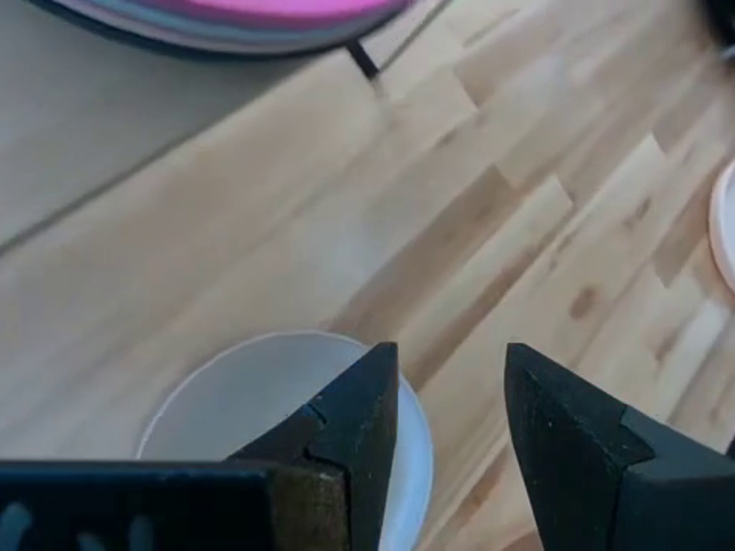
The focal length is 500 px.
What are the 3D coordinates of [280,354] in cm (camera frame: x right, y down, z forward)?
(-5.6, 5.2, 33.2)

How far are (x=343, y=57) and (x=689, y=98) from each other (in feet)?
1.342

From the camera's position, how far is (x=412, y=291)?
371 millimetres

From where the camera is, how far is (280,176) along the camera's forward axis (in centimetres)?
34.2

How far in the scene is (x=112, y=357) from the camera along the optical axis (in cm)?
29.6

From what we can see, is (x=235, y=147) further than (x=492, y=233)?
No

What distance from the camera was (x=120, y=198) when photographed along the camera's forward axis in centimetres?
30.6

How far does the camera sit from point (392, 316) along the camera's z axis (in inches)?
14.32

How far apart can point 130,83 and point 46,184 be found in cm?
7.7

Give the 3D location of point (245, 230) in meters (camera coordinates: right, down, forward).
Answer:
(-0.078, -0.029, 0.330)

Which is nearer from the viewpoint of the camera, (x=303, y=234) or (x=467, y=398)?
(x=303, y=234)

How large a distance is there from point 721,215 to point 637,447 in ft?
1.875

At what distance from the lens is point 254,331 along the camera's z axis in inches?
12.88

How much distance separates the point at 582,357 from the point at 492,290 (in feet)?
0.374

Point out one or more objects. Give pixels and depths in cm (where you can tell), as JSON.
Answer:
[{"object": "magenta plate", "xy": [227, 13]}, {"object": "shelf", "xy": [58, 153], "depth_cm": 29.6}, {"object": "off-white plate", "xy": [251, 400], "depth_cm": 32.2}]

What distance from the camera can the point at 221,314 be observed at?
1.050 feet

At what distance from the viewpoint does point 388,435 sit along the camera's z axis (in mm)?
84

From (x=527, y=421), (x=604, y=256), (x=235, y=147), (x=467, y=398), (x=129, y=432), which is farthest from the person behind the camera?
(x=604, y=256)
